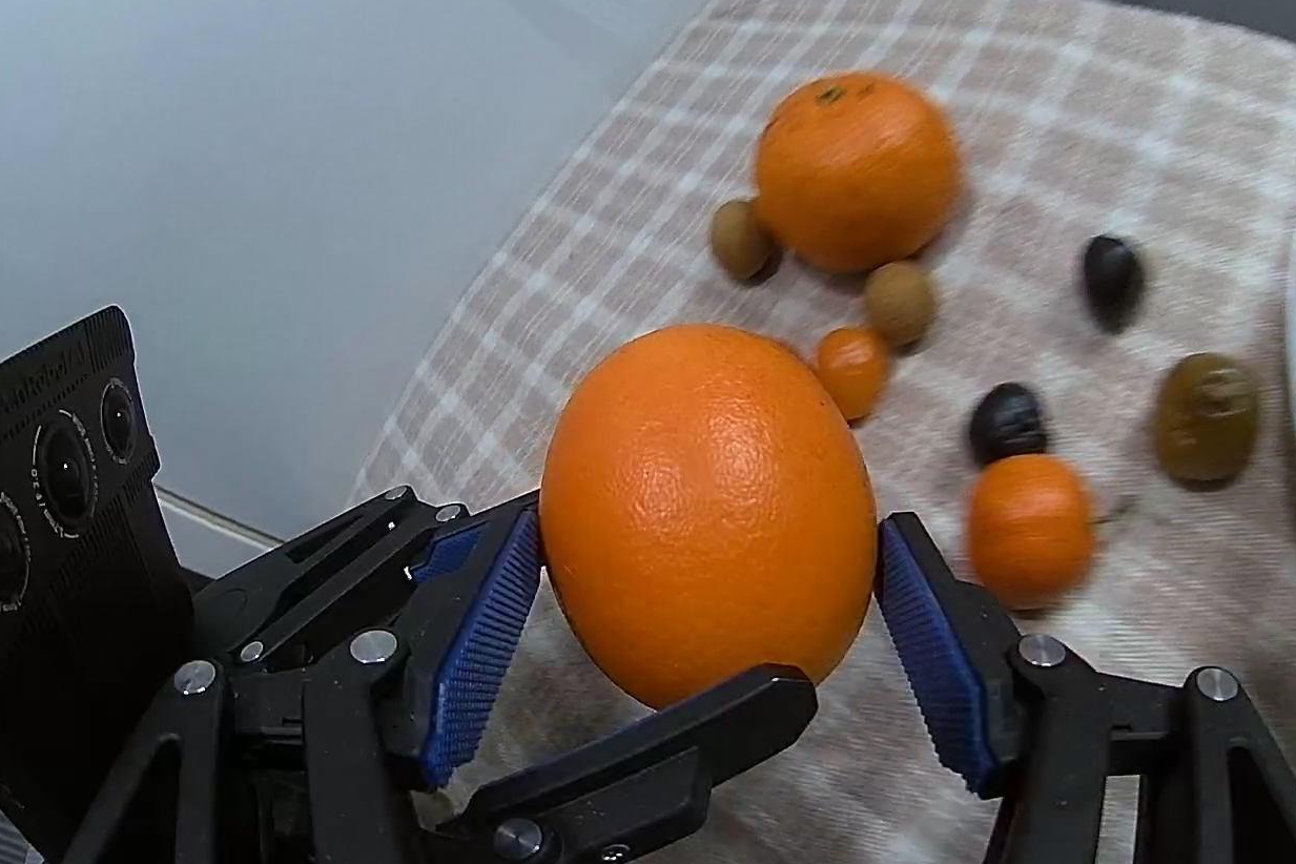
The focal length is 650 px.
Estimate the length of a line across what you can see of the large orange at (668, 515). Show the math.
Actual size ≈ 5.7 cm
Edge pixels: (544, 537), (868, 482)
Size in the image = √((868 - 544)² + (537 - 482)²) = 329 px
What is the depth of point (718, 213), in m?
0.242
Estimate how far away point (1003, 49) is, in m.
0.236
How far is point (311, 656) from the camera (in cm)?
11.1
